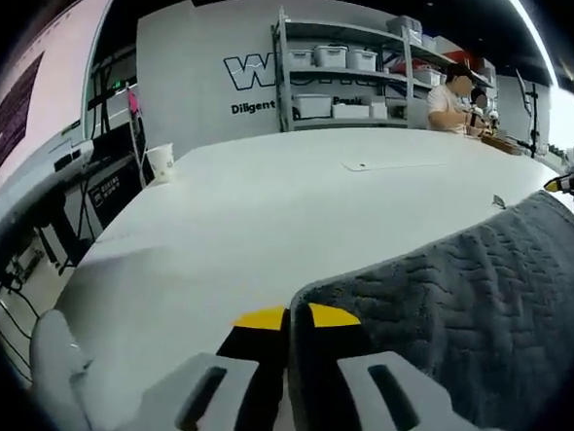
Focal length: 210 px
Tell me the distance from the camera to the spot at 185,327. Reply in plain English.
It's roughly 14.7 centimeters from the lens.
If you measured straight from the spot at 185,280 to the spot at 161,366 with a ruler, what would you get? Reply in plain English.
About 10.5 centimeters, straight-line.
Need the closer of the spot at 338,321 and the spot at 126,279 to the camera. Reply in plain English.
Going with the spot at 338,321.
